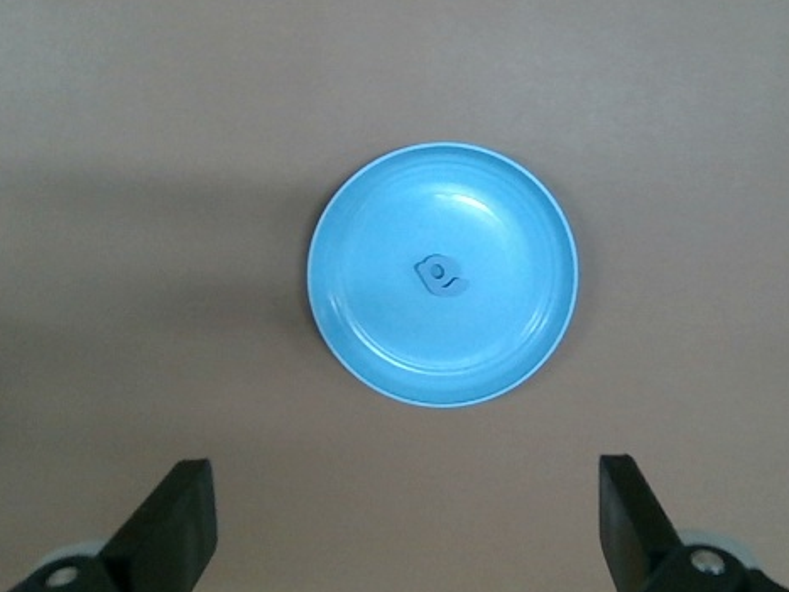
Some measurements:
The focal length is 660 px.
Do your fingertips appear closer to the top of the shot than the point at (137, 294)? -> No.
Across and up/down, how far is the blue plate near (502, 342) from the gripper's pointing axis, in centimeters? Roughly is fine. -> Right by 5 cm, down by 7 cm.
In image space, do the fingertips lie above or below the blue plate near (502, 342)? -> Below.
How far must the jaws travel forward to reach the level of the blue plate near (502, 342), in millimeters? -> 331 mm.
